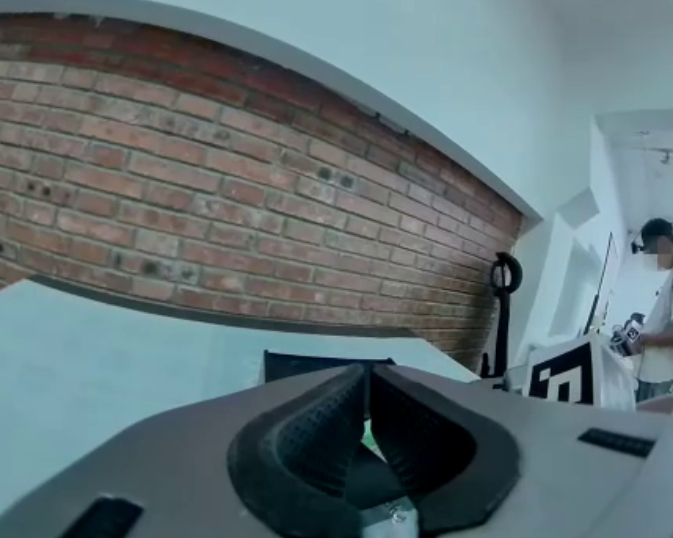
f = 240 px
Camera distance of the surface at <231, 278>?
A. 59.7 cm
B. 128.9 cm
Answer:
A
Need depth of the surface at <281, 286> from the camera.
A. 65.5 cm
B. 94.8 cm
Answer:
A
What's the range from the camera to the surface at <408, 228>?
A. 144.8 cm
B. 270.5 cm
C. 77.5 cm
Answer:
C
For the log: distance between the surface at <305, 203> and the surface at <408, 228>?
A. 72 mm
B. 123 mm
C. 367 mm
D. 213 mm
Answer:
C
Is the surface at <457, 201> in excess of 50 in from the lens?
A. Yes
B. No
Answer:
B
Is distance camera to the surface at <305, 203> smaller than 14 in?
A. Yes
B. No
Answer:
B
